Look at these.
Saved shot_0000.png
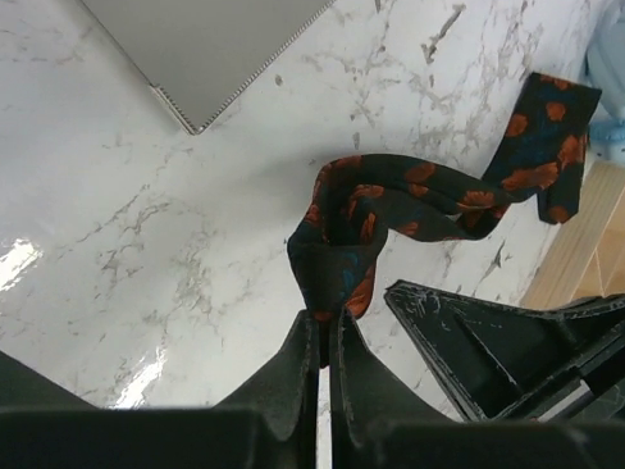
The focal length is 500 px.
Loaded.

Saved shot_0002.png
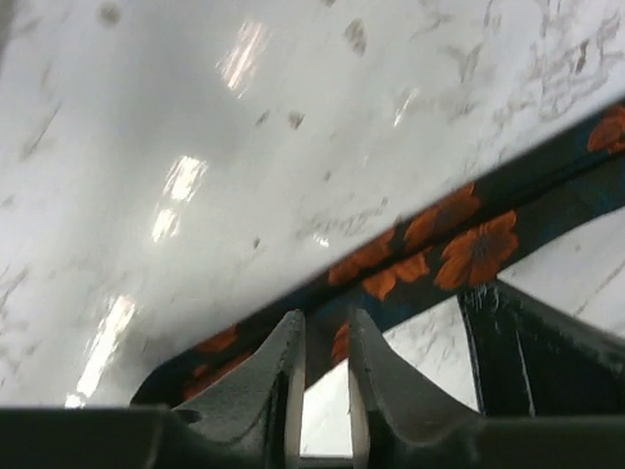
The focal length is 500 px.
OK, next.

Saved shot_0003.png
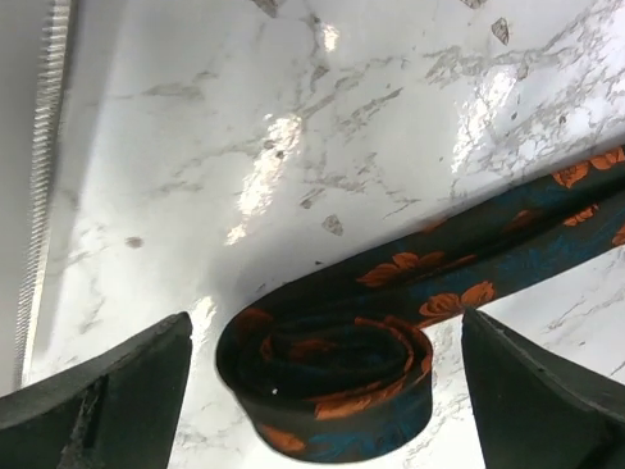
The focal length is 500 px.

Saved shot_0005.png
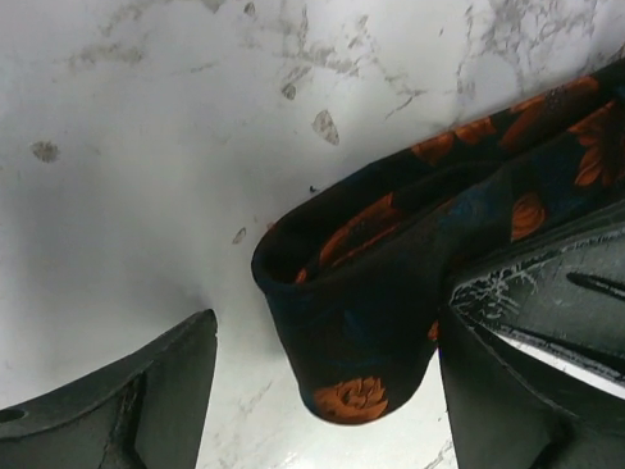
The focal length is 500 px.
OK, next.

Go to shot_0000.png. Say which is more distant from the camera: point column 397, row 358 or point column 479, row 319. Point column 397, row 358.
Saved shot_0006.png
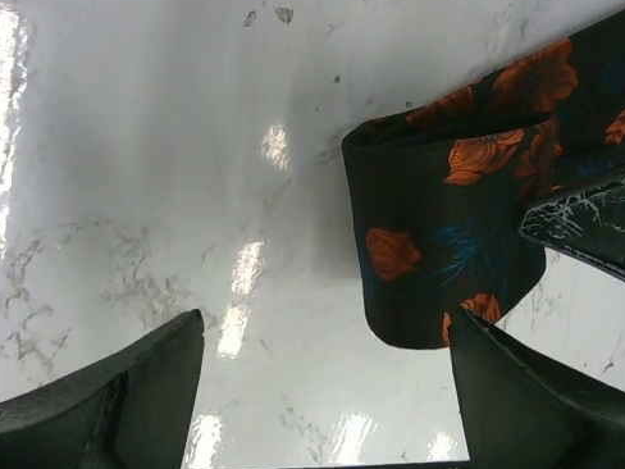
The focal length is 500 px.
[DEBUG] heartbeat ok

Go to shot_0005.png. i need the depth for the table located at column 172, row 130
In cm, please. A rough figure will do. 13 cm.
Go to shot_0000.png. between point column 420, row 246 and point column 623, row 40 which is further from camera Point column 623, row 40.
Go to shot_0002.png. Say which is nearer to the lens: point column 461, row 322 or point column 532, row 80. Point column 532, row 80.
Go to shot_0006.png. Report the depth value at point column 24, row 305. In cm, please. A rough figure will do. 17 cm.
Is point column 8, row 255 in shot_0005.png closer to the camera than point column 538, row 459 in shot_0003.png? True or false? False.
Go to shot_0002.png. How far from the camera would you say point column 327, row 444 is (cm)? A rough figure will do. 30 cm.
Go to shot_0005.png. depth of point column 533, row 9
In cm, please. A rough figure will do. 17 cm.
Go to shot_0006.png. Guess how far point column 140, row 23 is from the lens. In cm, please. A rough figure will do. 15 cm.
